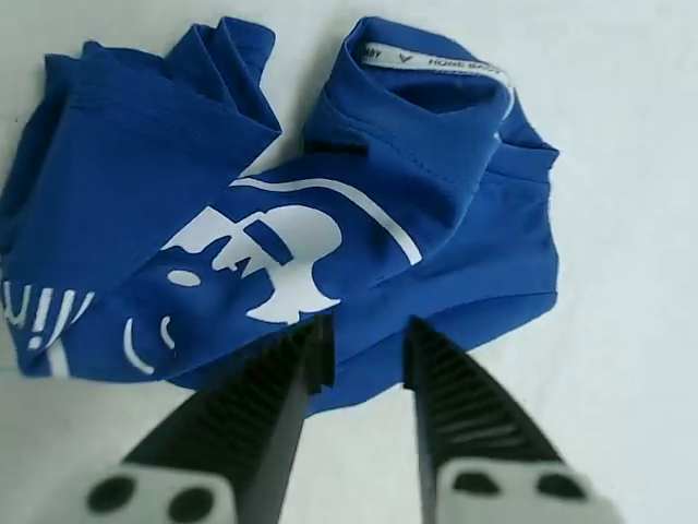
farther one between point <556, 56> and point <566, 487> = point <556, 56>
camera distance point <526, 167> minus point <173, 468> (cm) = 15.1
point <122, 37> camera depth (cm) = 21.3
point <46, 397> distance from viewpoint (cm) = 21.1
sensor-to-point <541, 313> distance (cm) = 23.5
